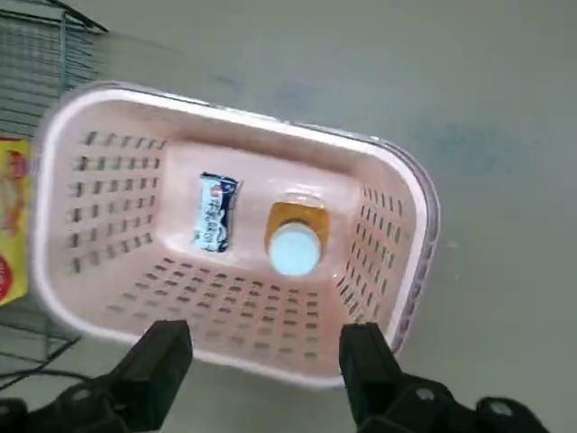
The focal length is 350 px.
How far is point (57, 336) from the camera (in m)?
0.463
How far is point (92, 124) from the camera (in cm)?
26.7
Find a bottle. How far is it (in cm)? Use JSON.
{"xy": [294, 241], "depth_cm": 26.1}
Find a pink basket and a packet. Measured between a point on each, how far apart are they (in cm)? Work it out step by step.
Pink basket: at (425, 208), depth ≈ 24.3 cm
Packet: at (216, 212), depth ≈ 40.1 cm
Difference across the image ≈ 17.9 cm
Depth difference = 40.1 - 24.3 = 15.8 cm
Total distance = sqrt(difference across the image^2 + depth difference^2) = sqrt(17.9^2 + 15.8^2) = 23.9 cm
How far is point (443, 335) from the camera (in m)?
0.443
